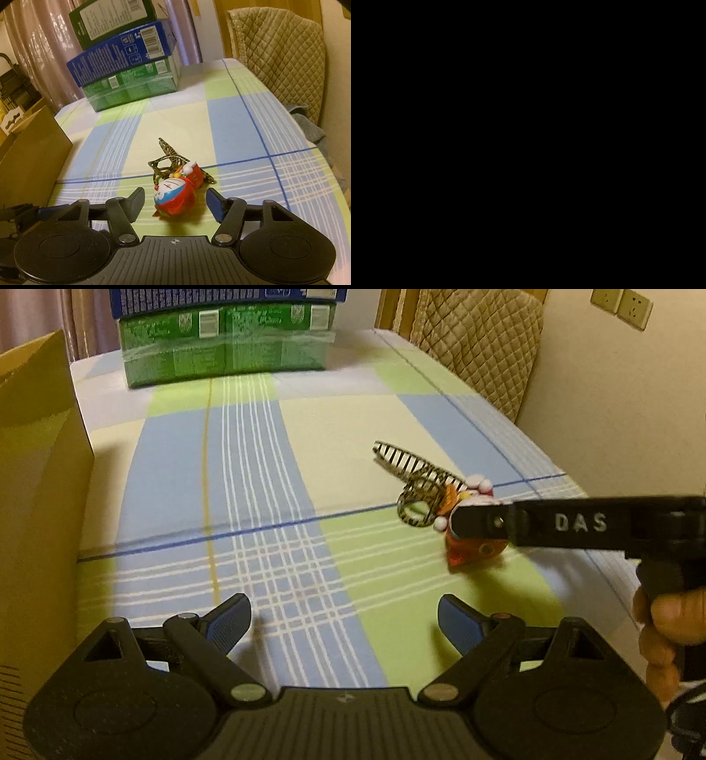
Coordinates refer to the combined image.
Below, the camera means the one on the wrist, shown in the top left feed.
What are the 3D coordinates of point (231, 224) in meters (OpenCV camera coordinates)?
(0.025, 0.033, 0.066)

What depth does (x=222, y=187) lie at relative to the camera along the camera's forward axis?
19.2cm

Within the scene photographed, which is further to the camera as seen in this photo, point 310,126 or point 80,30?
point 310,126

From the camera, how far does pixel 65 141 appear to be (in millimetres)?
337

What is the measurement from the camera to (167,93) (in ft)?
1.330

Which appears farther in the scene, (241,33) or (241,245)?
(241,33)

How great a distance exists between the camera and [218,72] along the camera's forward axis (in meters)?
0.431

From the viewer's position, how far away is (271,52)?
0.401m

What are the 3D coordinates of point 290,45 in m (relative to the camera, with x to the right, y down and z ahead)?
(0.403, -0.374, 0.377)

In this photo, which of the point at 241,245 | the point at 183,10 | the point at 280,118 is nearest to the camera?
the point at 241,245

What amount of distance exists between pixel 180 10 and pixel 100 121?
118.0cm

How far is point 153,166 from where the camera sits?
0.207 meters

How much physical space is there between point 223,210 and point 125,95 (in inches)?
15.89

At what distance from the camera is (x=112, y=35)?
290 mm

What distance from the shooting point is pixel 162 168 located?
8.50 inches

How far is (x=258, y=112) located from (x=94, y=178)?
1.043 feet

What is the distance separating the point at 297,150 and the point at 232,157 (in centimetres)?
10.4
